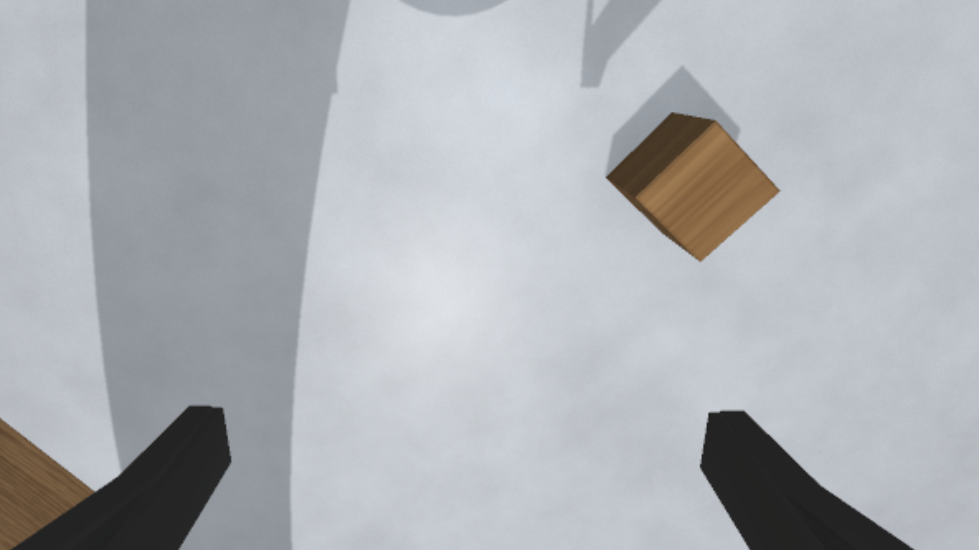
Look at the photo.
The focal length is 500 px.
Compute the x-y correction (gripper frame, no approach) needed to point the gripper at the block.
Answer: About 7.6 cm to the right and 2.9 cm up.
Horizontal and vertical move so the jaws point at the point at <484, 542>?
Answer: 1.2 cm to the right and 16.5 cm down should do it.
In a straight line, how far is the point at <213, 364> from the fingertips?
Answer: The fingertips are 17.4 cm from the point at <213, 364>.
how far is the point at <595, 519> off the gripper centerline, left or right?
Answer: 6.7 cm to the right to line up with the point at <595, 519>.
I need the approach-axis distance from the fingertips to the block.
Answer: 9.0 cm forward.
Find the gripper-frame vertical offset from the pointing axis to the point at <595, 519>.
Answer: 15.1 cm down relative to the gripper axis.
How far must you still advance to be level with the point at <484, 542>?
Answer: It's 12.5 cm.
